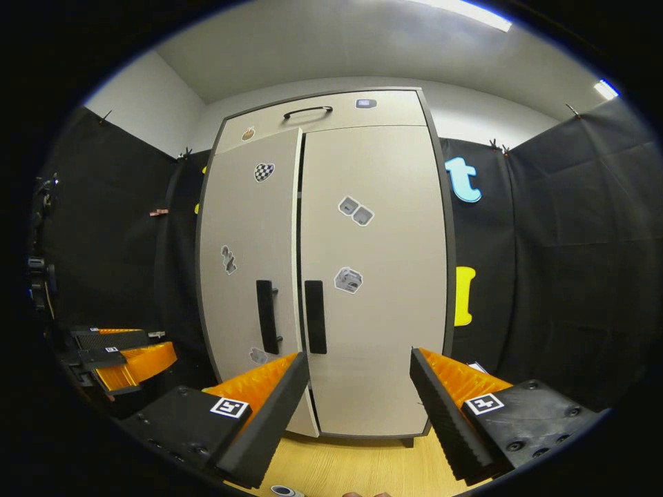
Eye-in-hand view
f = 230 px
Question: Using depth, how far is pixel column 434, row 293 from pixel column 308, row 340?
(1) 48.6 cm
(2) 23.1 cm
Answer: (2) 23.1 cm

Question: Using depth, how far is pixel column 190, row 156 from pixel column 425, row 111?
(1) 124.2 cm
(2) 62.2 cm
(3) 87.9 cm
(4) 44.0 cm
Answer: (1) 124.2 cm

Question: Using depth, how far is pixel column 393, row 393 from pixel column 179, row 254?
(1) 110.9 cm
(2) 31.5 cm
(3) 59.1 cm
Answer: (1) 110.9 cm

